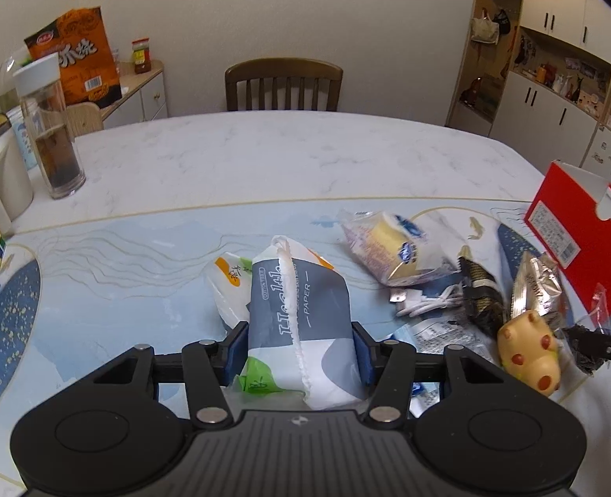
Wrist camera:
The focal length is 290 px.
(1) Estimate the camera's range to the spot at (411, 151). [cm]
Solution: Around 46.5 cm.
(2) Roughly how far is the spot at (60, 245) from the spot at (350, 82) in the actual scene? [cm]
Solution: I get 117.7 cm.
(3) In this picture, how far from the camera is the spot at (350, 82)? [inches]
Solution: Estimated at 42.7 in.
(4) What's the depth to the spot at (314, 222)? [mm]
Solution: About 304 mm.
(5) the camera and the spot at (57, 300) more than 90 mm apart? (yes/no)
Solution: yes
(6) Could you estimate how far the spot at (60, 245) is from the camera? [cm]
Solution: I'd estimate 24.7 cm.
